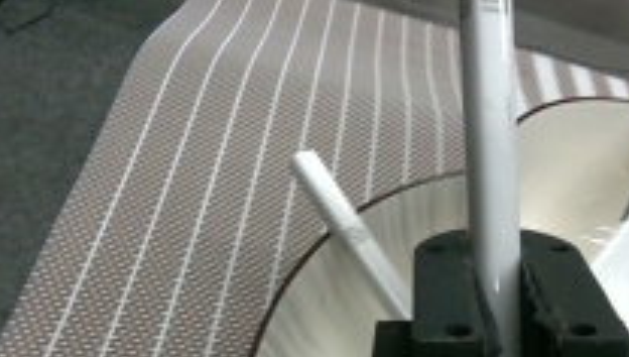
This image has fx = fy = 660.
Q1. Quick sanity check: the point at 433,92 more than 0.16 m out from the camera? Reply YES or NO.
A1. YES

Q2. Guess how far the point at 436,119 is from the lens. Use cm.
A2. 27.4 cm

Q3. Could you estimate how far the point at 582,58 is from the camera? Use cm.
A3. 159.5 cm

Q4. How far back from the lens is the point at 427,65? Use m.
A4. 0.322 m

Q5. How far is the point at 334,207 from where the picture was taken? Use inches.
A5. 6.7 in

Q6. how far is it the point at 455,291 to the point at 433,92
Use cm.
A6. 22.0 cm

